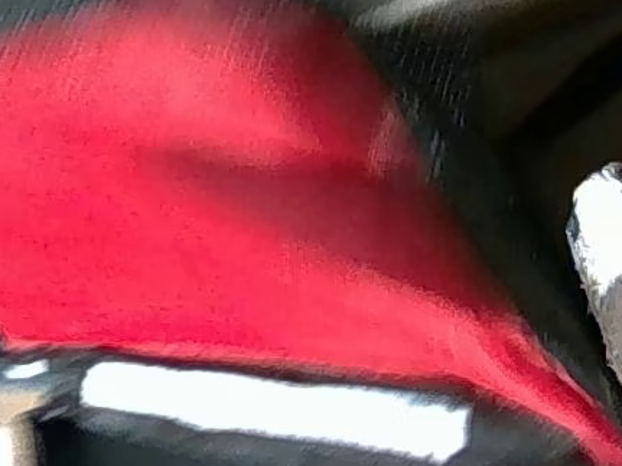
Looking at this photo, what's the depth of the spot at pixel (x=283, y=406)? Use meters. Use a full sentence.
The spot at pixel (x=283, y=406) sits 0.305 meters from the camera.

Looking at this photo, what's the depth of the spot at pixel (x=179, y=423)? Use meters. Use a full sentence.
The spot at pixel (x=179, y=423) sits 0.345 meters from the camera.

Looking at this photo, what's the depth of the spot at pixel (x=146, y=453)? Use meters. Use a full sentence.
The spot at pixel (x=146, y=453) sits 0.365 meters from the camera.

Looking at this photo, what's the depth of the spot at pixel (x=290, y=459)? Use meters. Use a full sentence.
The spot at pixel (x=290, y=459) sits 0.313 meters from the camera.

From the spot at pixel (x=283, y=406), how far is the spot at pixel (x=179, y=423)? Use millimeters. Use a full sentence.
Taking depth into account, the spot at pixel (x=283, y=406) and the spot at pixel (x=179, y=423) are 58 millimeters apart.

